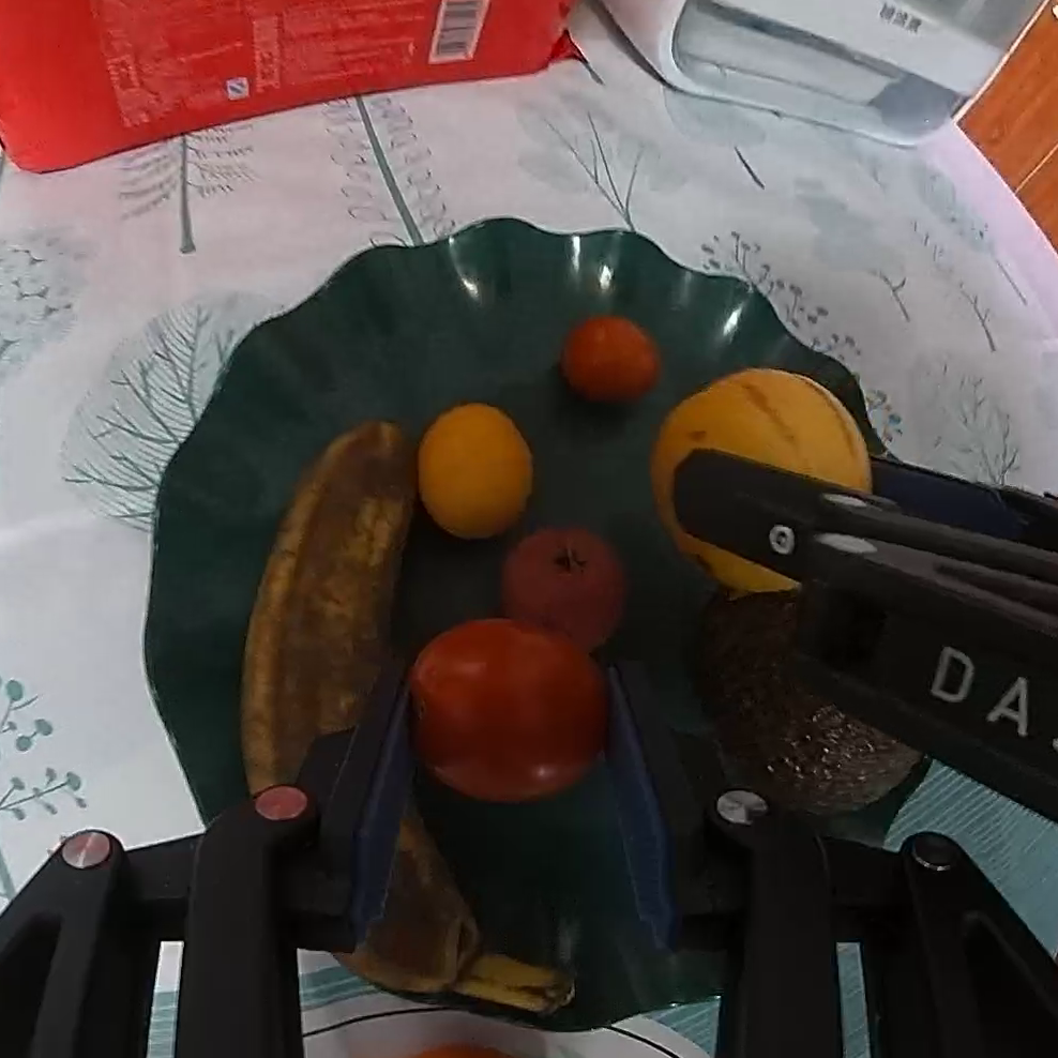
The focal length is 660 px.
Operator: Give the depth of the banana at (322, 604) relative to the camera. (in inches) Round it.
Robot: 6 inches
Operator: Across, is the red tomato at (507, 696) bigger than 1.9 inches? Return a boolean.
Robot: false
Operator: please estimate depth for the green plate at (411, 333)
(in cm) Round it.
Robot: 20 centimeters
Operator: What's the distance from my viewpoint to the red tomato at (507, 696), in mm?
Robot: 103 millimeters
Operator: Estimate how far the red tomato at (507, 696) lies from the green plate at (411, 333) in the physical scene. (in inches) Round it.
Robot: 5 inches
